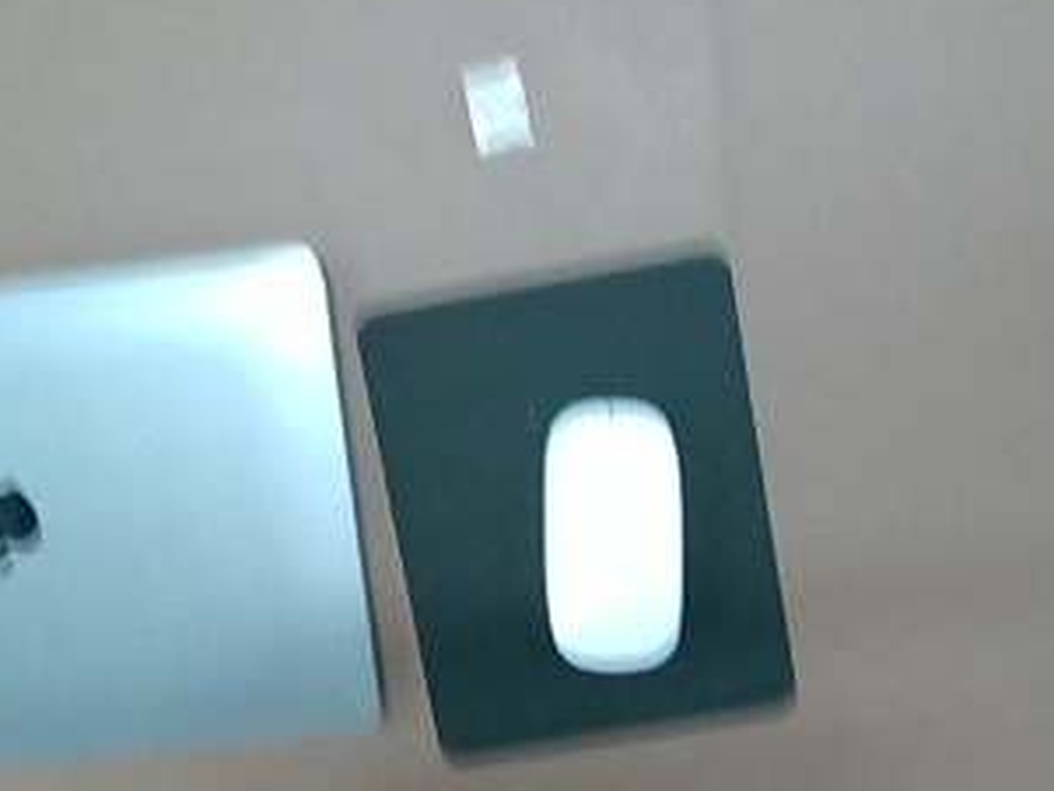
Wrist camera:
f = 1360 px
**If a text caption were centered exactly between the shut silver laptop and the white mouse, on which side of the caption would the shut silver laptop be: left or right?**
left

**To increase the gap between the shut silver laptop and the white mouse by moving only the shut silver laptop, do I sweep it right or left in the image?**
left

